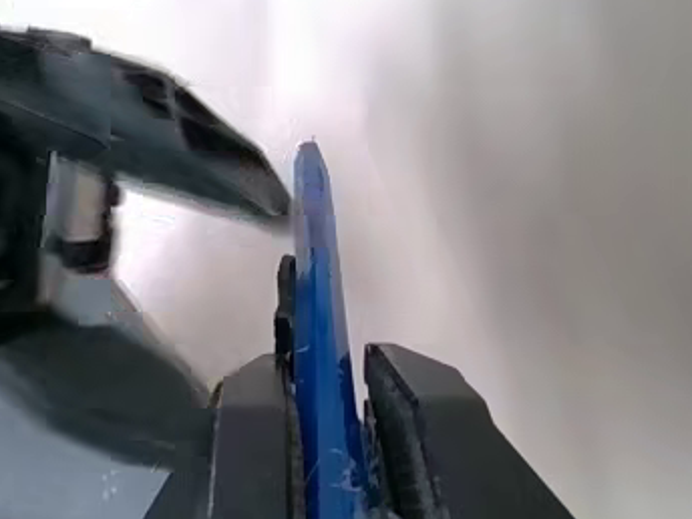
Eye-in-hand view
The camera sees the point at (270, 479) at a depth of 6.5 centimeters.
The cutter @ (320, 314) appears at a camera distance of 9.4 centimeters.
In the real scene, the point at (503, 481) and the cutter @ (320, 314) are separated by 3.4 centimeters, point to point.
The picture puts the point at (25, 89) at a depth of 13.9 centimeters.
